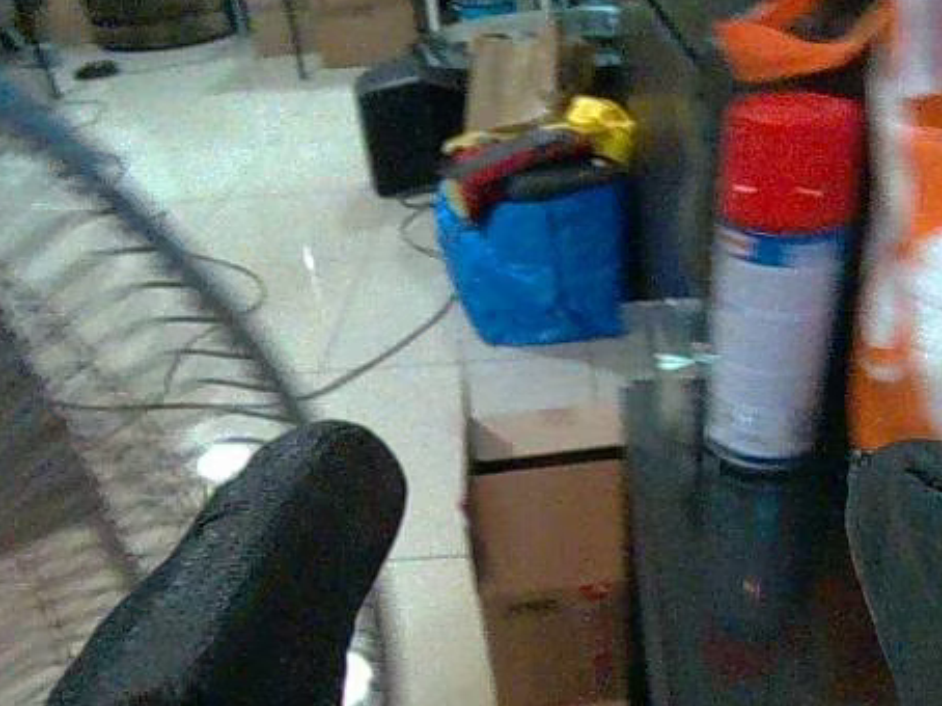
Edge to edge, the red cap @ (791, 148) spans 6 centimetres.
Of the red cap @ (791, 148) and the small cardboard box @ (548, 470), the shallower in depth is the red cap.
